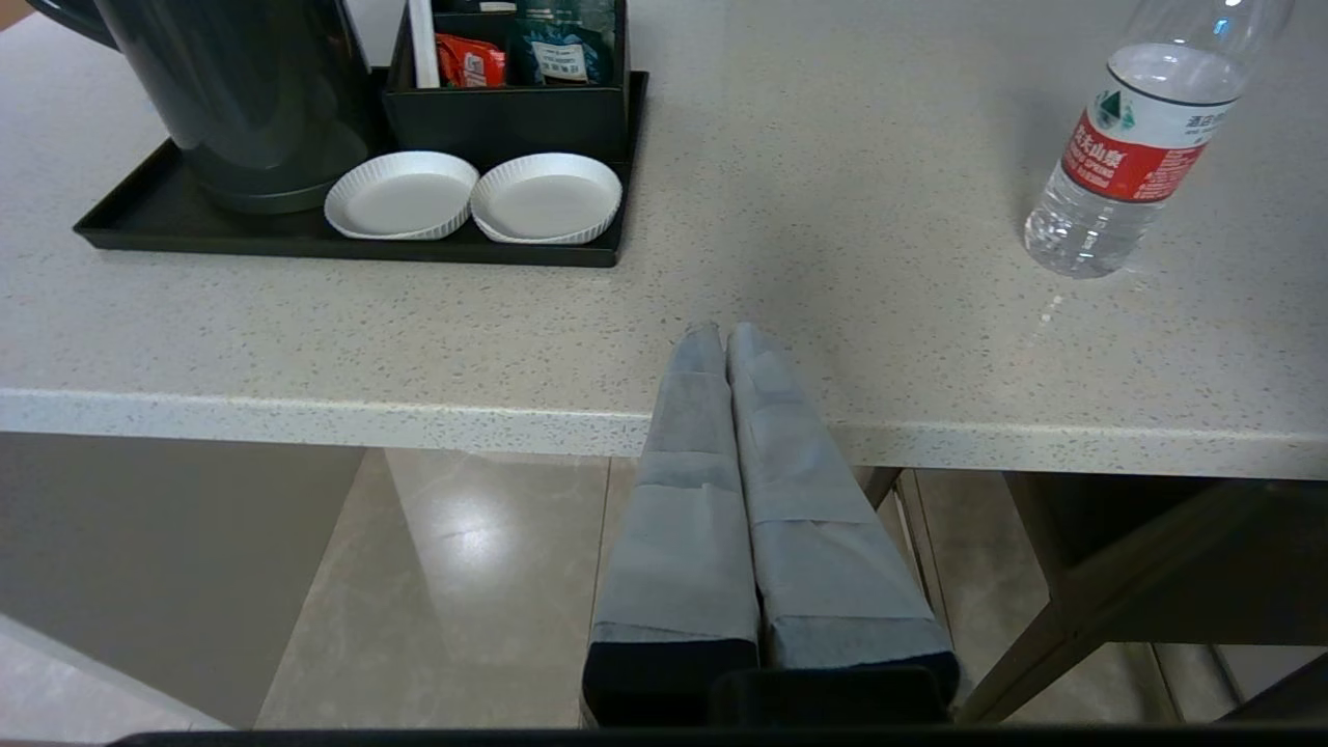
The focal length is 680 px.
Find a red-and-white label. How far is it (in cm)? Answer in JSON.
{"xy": [1141, 136], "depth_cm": 34.7}
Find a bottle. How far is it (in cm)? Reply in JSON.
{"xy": [1196, 39], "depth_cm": 31.6}
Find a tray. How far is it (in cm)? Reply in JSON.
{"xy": [154, 216], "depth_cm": 46.6}
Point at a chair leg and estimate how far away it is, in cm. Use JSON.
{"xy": [1044, 652], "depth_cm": 62.5}
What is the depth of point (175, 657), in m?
0.882
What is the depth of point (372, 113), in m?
0.477
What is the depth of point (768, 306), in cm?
41.0
